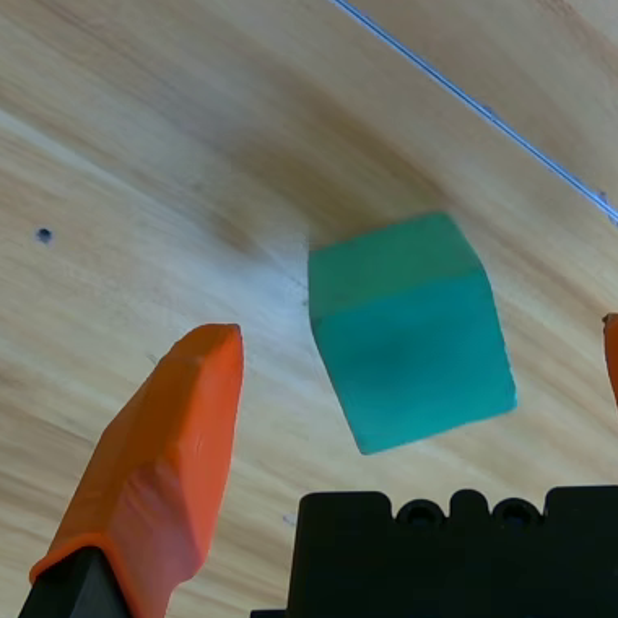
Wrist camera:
> What's the actual width across the green cube? (Unit: centimeters) Just the number.
4.0
> how far away is the green cube from the camera in this shot
(Unit: centimeters) Just the number.
14.2
